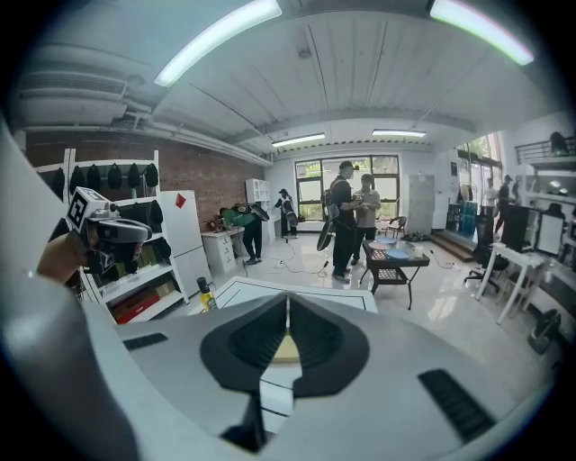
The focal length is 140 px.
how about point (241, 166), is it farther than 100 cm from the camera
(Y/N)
Y
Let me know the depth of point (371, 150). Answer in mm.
3513 mm
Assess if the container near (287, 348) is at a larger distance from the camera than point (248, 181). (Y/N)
N
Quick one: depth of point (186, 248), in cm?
164.7 cm
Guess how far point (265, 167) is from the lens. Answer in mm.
4649 mm
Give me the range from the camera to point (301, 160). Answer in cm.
427.8 cm
